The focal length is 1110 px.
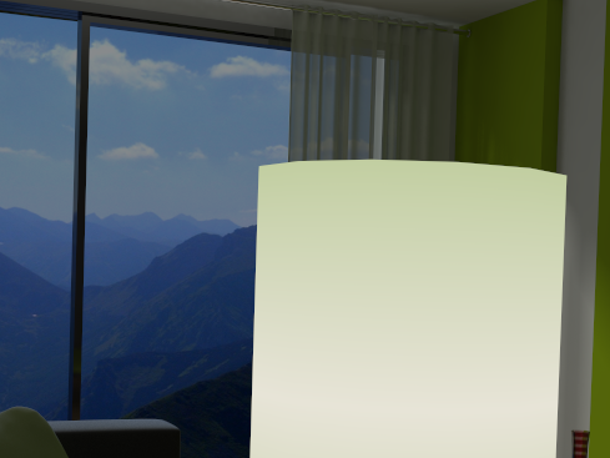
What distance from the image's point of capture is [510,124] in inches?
243

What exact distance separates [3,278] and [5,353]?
0.79 meters

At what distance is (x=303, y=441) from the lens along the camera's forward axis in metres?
0.90

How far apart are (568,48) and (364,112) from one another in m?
1.18

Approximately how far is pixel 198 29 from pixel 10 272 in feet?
20.8

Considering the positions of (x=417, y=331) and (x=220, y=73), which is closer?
(x=417, y=331)

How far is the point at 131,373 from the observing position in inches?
475

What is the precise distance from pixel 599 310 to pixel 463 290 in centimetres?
471

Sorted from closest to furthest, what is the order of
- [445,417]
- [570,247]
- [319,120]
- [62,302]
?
[445,417] → [570,247] → [319,120] → [62,302]

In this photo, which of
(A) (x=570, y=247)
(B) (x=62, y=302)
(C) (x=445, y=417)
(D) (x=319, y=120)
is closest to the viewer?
(C) (x=445, y=417)

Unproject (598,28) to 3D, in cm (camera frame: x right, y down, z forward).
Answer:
(150, -102, 567)

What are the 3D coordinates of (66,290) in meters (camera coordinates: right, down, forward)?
(-2.54, 0.66, 11.92)

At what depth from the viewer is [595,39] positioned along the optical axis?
18.7 feet

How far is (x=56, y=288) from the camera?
11889 millimetres

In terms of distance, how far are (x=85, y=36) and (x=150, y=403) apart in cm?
687

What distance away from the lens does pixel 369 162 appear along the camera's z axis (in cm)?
88

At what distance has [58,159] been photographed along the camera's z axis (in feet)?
39.1

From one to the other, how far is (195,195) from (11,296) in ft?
7.26

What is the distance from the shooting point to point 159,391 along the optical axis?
12095mm

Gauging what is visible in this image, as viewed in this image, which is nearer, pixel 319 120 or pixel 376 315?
pixel 376 315

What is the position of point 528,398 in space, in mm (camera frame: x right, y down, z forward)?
(185, 141, 904)

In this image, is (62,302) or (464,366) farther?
(62,302)

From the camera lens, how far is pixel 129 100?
12.1 m
